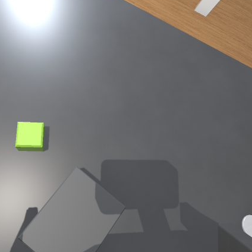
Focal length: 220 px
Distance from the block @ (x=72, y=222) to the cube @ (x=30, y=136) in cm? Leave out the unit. 8.0
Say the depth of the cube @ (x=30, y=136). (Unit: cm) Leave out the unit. 18.4
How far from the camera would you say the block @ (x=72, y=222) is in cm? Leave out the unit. 16.1
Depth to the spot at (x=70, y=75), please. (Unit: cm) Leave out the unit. 23.7
